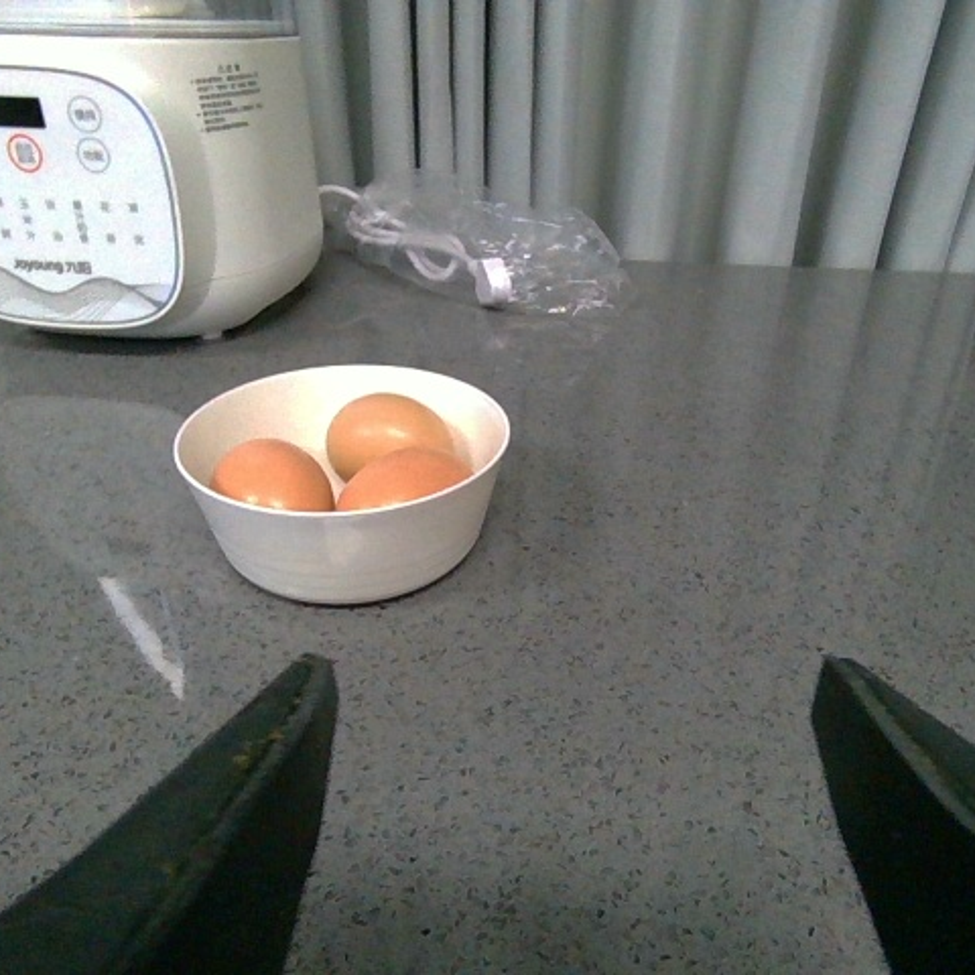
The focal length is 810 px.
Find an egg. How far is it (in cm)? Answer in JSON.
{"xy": [265, 472], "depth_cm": 27.8}
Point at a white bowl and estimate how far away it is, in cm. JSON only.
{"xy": [311, 557], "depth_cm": 25.7}
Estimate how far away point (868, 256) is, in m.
0.69
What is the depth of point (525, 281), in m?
0.56
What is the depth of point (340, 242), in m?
0.69
